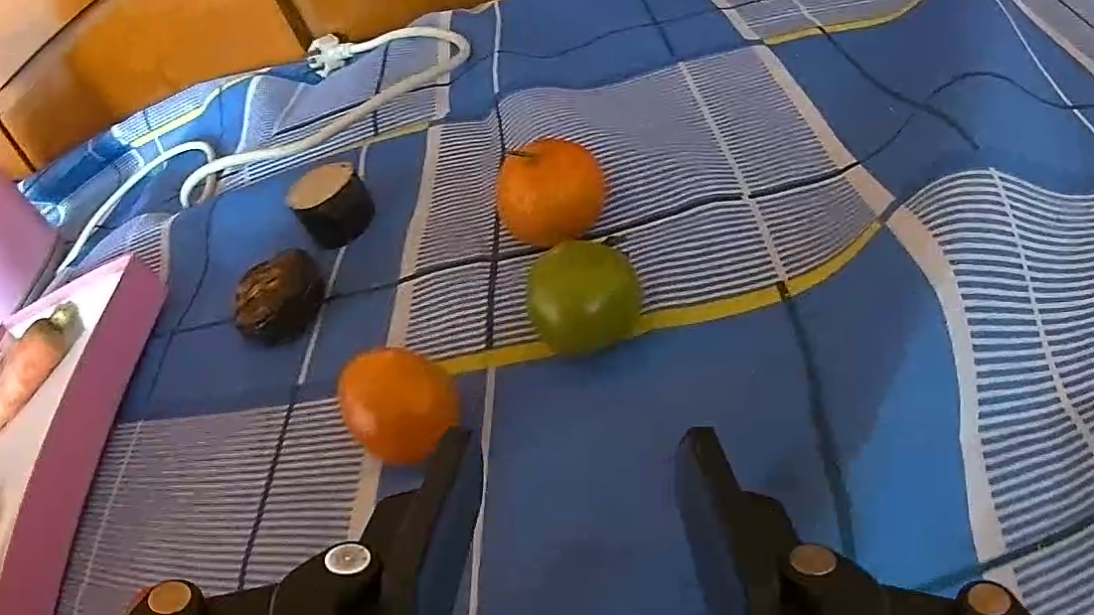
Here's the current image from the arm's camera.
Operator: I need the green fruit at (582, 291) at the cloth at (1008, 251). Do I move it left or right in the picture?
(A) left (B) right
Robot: (B)
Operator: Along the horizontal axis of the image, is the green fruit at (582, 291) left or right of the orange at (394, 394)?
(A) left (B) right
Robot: (B)
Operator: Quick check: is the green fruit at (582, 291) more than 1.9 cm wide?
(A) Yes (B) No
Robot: (A)
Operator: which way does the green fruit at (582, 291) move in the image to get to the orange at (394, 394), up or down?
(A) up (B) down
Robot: (B)
